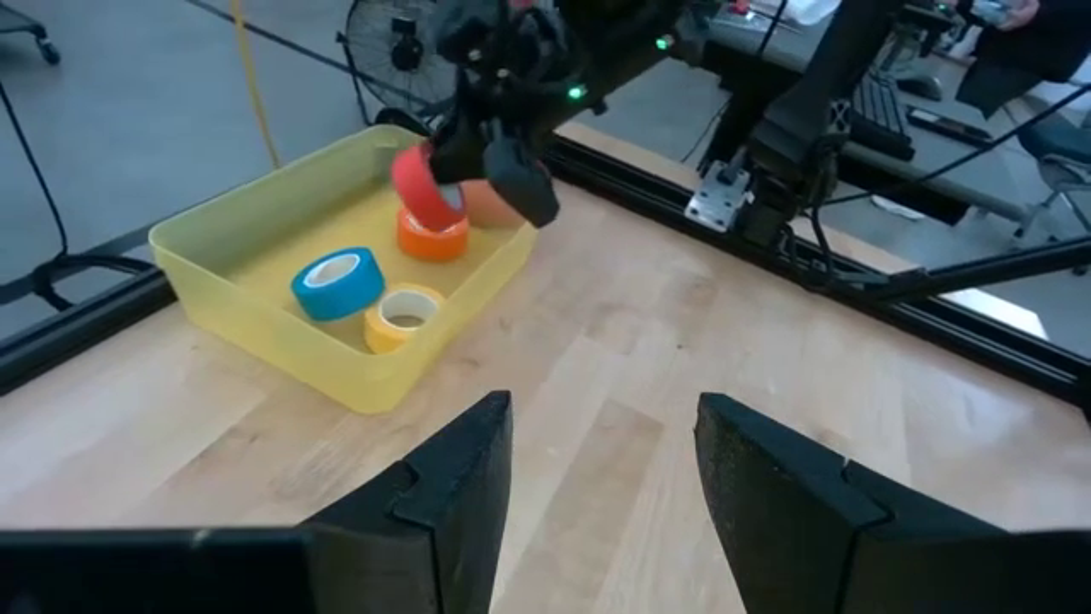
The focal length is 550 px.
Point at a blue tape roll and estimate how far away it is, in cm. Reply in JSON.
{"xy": [334, 280], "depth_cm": 38.1}
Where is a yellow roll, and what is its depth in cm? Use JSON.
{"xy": [404, 316], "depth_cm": 41.5}
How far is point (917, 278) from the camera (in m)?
0.56
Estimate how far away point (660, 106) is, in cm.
336.8
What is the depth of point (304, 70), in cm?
282.6
